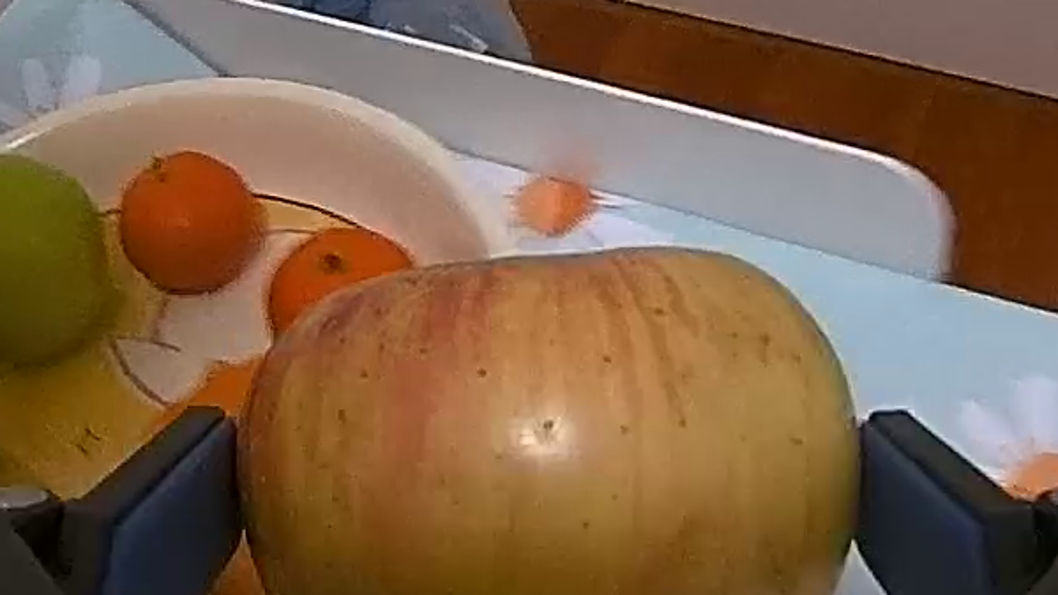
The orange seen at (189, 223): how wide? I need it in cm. roughly 3.6 cm
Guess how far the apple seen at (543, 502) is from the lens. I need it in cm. roughly 10.8 cm
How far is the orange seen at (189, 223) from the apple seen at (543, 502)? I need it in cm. roughly 23.2 cm
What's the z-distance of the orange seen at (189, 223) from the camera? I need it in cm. roughly 32.3 cm
